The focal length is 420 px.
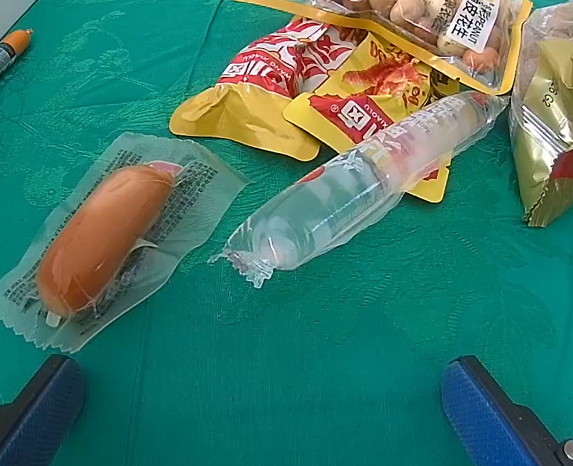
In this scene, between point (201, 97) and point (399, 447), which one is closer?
point (399, 447)

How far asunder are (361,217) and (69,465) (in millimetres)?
113

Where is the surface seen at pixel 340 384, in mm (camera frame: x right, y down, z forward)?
(15, 42, 112)

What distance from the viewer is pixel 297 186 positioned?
0.397 feet

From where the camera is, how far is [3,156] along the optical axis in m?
0.161

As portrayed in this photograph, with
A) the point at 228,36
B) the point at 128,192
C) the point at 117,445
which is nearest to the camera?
the point at 117,445

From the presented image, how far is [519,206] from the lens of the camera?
6.12 inches

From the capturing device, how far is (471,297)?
0.427 feet

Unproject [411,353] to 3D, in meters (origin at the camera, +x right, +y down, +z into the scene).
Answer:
(0.037, 0.035, 0.118)

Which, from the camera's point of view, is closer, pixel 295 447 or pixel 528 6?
pixel 295 447

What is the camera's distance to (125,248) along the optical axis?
0.394 feet

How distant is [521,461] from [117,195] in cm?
12.9

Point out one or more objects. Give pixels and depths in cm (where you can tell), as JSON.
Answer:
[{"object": "wrapped sausage", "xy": [111, 233], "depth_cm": 11.9}, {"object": "clear tube pack", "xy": [358, 185]}, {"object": "red-and-yellow packets", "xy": [289, 89], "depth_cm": 16.6}, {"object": "peanut bag", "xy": [399, 3], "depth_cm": 17.5}]

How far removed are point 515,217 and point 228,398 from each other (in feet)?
0.414

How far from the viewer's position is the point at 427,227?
0.147 meters

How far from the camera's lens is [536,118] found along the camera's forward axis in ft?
0.458

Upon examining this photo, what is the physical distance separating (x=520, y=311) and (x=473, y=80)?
105mm

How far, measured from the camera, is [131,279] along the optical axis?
0.400ft
